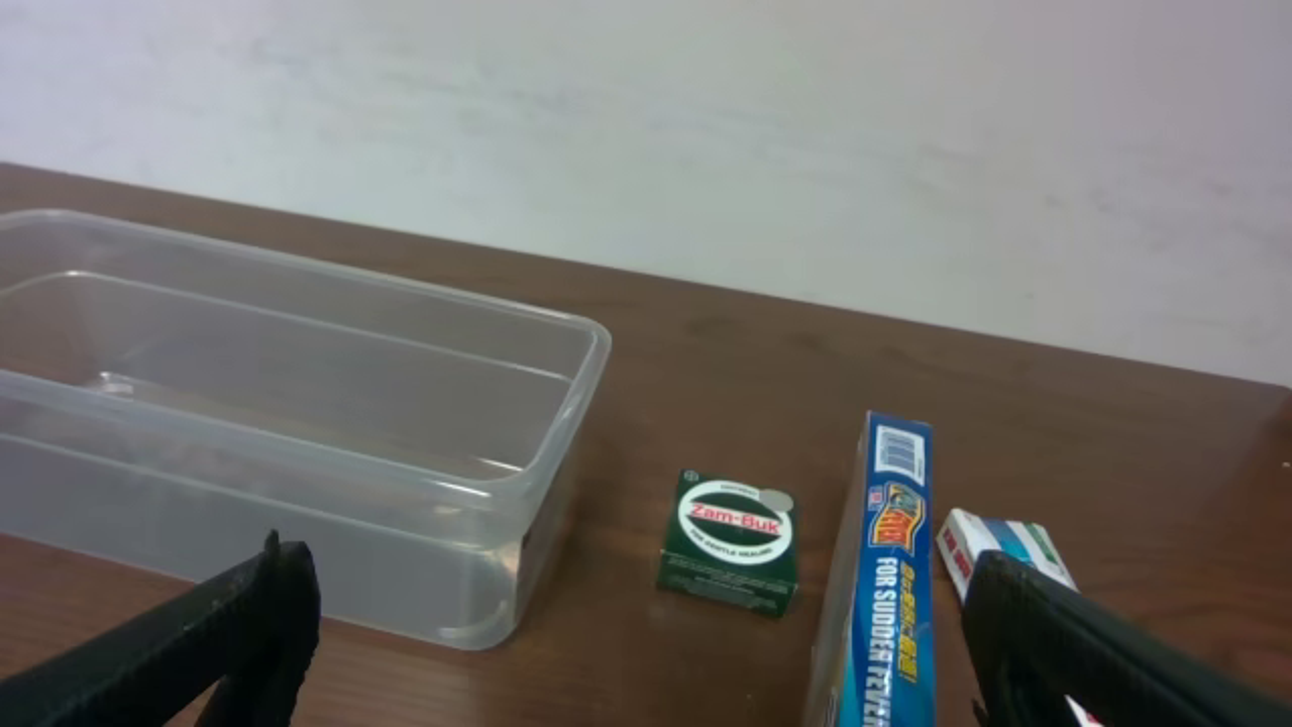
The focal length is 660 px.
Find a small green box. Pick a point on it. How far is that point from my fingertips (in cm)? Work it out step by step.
Where the fingertips would meet: pixel (638, 601), depth: about 9.5 cm
Small green box: pixel (729, 552), depth: about 29.9 cm
Forward = object depth - fingertip depth = 29.9 - 9.5 = 20.4 cm
Right of the fingertips: about 4.1 cm
Down from the fingertips: about 5.3 cm
Total distance = sqrt(forward^2 + right^2 + down^2) = sqrt(20.4^2 + 4.1^2 + 5.3^2) = 21.5 cm
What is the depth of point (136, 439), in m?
0.232
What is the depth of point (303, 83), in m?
0.577
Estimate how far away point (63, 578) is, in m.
0.266
